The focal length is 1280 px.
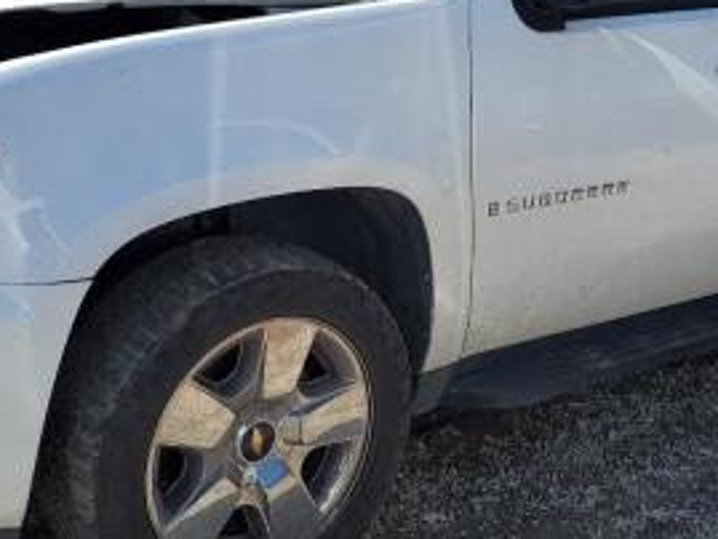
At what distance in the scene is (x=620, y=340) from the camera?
11.6 feet

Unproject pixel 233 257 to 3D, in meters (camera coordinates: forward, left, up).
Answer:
(2.75, 0.26, 0.03)

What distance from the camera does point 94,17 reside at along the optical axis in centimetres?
276

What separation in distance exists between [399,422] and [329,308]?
1.22 feet

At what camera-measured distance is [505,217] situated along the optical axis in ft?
10.2

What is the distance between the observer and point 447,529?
3.38 meters

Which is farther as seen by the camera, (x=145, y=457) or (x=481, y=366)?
(x=481, y=366)

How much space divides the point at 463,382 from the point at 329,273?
636 millimetres

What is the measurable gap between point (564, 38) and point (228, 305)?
1107mm

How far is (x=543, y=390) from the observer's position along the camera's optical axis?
10.9ft

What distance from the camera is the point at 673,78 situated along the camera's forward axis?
3.35m

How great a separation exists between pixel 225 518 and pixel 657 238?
4.64 ft

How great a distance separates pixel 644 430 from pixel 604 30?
54.7 inches

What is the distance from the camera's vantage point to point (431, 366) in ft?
10.5

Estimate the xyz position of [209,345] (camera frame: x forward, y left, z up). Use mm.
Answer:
(2666, 304, -153)

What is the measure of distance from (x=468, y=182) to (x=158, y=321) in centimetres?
83

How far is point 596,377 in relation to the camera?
11.2ft

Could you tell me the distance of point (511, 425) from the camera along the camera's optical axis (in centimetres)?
398

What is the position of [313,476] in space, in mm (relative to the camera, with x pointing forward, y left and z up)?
(3024, 102, -476)

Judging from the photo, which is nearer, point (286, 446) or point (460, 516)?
point (286, 446)

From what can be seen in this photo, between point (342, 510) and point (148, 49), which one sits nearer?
point (148, 49)
